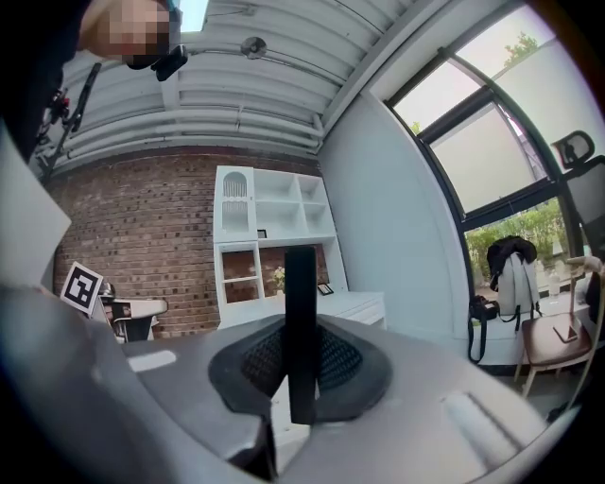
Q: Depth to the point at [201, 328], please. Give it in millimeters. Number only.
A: 871
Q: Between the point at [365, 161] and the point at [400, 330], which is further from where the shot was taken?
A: point at [365, 161]
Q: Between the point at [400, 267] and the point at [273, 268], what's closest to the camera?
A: point at [400, 267]
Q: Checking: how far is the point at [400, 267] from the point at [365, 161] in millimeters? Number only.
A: 1019
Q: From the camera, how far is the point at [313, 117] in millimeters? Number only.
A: 1515
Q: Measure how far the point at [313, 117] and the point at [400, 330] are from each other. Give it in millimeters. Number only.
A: 2531
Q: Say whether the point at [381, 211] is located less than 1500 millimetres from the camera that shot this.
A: yep
